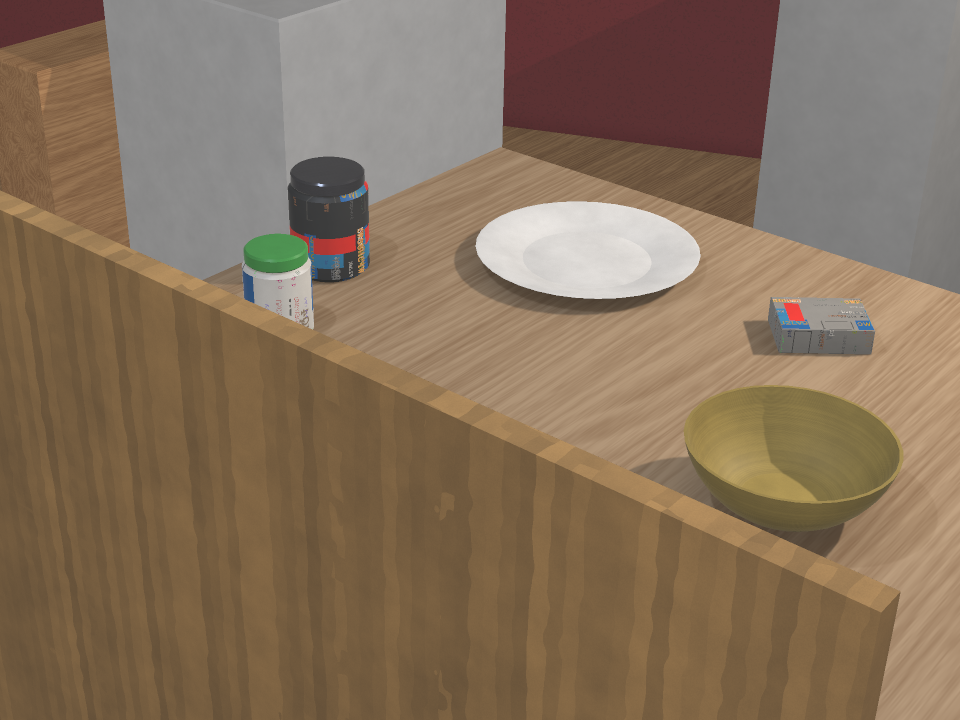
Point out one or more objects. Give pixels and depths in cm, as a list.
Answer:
- jar (331, 216): 159.4 cm

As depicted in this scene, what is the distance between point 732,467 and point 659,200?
0.607m

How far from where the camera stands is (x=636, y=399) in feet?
4.712

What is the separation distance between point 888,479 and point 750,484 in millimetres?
123

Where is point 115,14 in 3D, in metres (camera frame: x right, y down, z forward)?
(-0.631, -0.598, 2.578)

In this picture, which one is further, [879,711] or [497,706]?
[879,711]

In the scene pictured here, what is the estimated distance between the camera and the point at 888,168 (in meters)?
2.685

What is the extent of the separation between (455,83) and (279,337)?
1.891 metres

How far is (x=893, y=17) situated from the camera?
8.431ft

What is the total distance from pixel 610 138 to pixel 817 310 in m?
2.620

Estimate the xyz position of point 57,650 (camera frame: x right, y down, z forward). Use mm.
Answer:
(-356, 245, 1257)

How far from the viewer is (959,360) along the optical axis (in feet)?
4.965

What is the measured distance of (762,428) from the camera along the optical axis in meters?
1.340

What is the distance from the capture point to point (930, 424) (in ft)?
4.613

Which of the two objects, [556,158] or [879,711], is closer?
[879,711]

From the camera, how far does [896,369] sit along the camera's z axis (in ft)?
4.906

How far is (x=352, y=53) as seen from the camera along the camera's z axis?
8.120 feet
